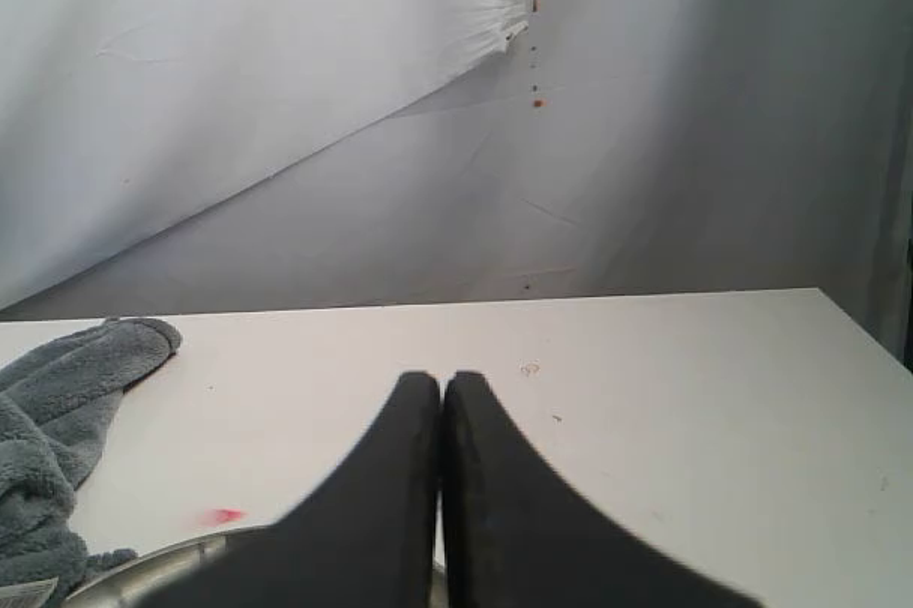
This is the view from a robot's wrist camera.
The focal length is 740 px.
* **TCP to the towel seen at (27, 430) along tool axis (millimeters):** 264
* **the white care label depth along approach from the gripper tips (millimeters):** 173
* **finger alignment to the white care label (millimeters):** left 195 / down 201
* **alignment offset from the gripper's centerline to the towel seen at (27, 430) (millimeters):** left 227 / down 166
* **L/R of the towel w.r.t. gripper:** left
